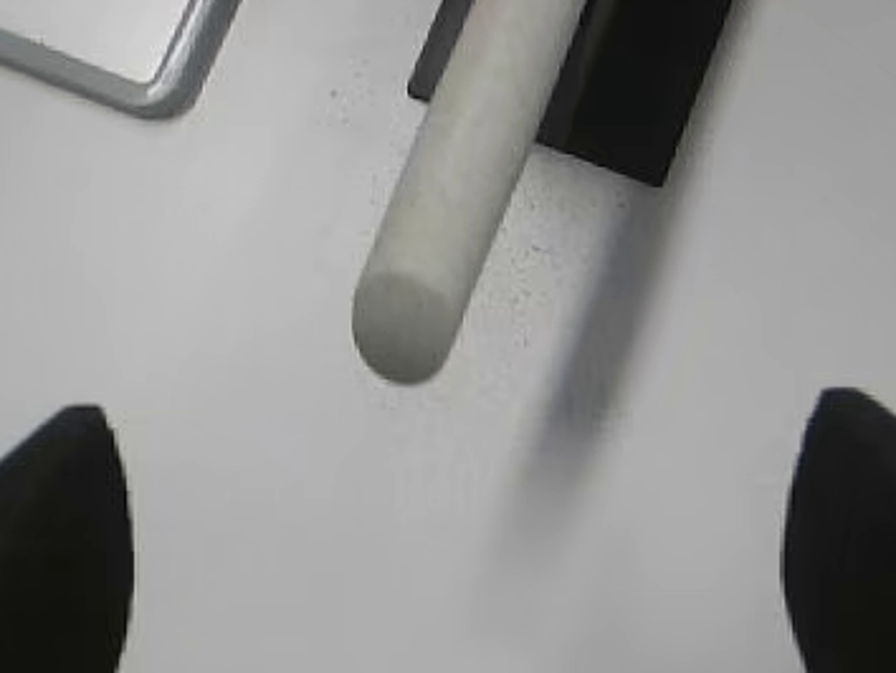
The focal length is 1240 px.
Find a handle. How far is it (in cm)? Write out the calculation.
Position in the image: (451, 198)
Edge pixels: (468, 16), (565, 55)
Size in the image = √((565 - 468)² + (55 - 16)²) = 105 px
True size ≈ 1.8 cm
Distance = focal length · true size / size in the image = 1240 · 1.8 / 105 = 21.3 cm
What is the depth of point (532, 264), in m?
0.35
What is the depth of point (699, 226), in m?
0.35
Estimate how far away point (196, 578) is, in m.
0.34
